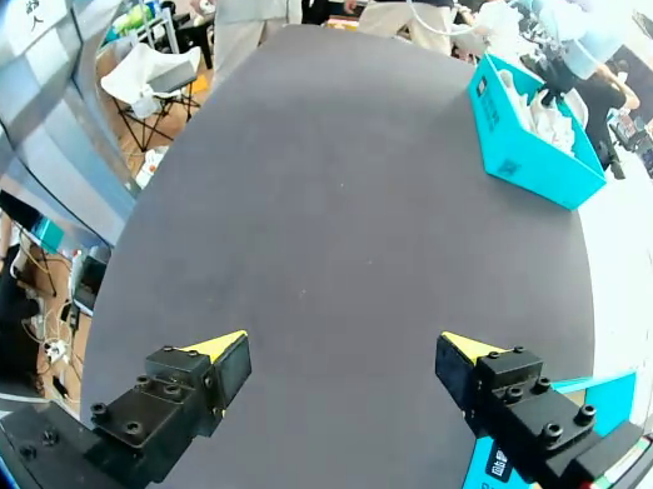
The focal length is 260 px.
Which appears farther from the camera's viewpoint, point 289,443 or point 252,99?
point 252,99

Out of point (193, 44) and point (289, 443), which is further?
point (193, 44)

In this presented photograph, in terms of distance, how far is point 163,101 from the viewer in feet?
3.48

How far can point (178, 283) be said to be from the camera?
344 millimetres

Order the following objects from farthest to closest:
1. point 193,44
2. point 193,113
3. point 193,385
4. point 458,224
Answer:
1. point 193,44
2. point 193,113
3. point 458,224
4. point 193,385

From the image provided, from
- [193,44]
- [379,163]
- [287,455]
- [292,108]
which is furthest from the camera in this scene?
[193,44]

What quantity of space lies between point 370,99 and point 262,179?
1.041 feet

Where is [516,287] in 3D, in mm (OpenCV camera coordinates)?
(323, 75, 362)

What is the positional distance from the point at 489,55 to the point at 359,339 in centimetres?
77.0

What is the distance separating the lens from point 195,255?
362 mm

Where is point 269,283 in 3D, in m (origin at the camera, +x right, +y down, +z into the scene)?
(-0.078, 0.053, 0.353)

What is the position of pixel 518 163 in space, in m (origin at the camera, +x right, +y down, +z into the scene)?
(0.375, -0.161, 0.399)

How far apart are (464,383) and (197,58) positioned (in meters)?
1.91

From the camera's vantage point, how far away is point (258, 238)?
1.241 feet

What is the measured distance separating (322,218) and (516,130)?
387 mm

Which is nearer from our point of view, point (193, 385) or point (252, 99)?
point (193, 385)

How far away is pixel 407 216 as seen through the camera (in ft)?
1.33

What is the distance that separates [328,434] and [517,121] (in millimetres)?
585

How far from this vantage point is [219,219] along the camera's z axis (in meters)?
0.39

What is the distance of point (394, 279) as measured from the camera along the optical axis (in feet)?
1.19

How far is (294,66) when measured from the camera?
1.877 ft

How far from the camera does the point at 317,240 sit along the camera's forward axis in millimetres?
381

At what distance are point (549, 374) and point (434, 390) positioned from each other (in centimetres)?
24.7
